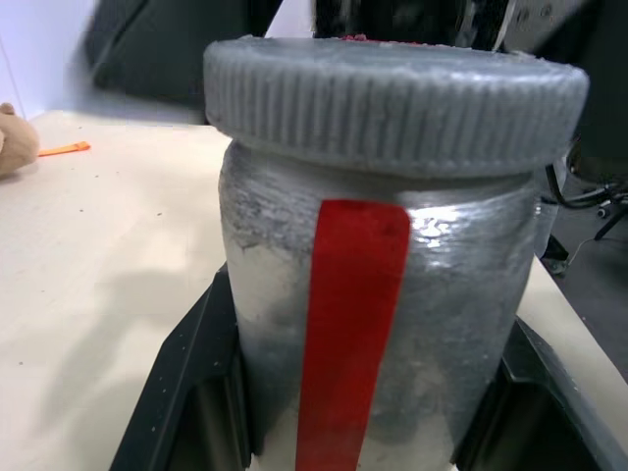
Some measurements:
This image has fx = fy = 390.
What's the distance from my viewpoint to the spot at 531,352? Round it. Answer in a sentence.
From the look of it, the spot at 531,352 is 0.06 m from the camera.
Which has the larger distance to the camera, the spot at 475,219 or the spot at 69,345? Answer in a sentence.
Out of the spot at 475,219 and the spot at 69,345, the one further from the camera is the spot at 69,345.
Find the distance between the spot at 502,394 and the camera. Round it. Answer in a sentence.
The spot at 502,394 is at a depth of 0.06 m.
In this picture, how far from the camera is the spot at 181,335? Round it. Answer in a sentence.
In camera coordinates, the spot at 181,335 has a depth of 0.07 m.
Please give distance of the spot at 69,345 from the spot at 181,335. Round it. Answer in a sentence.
The direct distance between the spot at 69,345 and the spot at 181,335 works out to 0.21 m.
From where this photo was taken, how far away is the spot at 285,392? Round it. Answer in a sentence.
The spot at 285,392 sits 0.06 m from the camera.
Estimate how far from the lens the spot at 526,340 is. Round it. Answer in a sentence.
In this image, the depth of the spot at 526,340 is roughly 0.07 m.
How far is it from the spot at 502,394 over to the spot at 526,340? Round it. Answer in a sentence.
The spot at 502,394 and the spot at 526,340 are 0.01 m apart.
